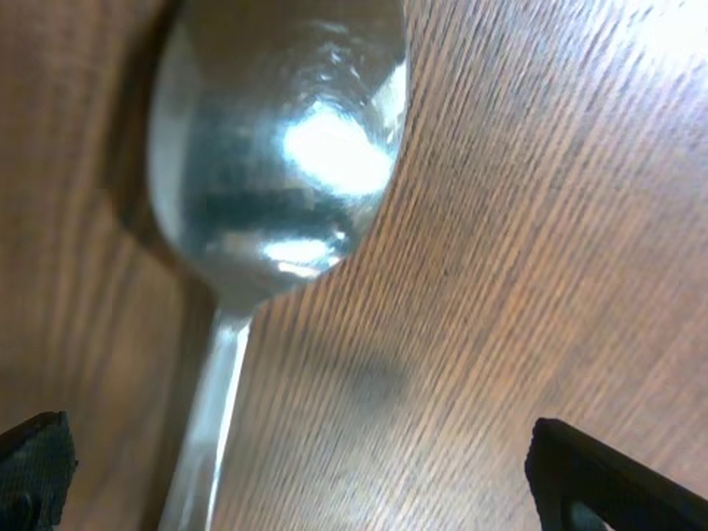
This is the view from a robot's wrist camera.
[request] Is the gap between the fingertips and the spoon @ 282,87 smaller than 1.8 inches?
1: No
2: Yes
[reply] 1
